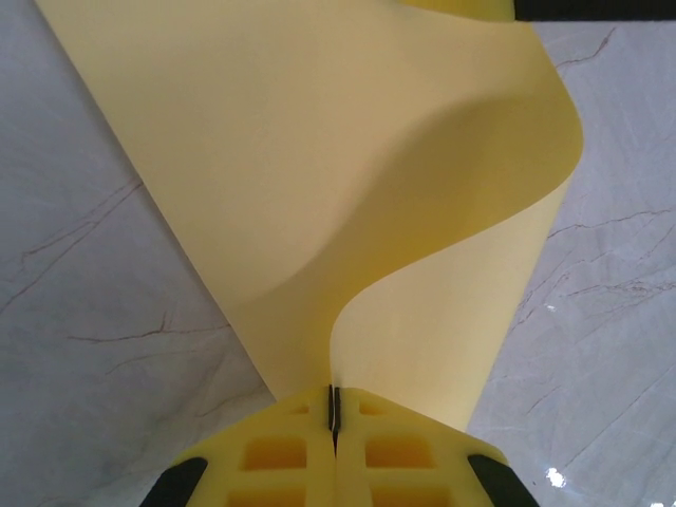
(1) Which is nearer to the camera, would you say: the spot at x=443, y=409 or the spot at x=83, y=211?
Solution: The spot at x=83, y=211
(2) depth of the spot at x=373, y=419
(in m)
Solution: About 0.073 m
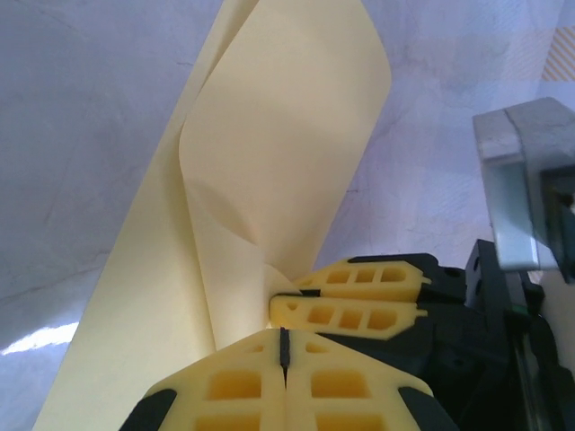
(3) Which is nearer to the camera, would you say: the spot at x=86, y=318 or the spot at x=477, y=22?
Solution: The spot at x=86, y=318
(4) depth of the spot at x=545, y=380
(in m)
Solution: About 0.099 m
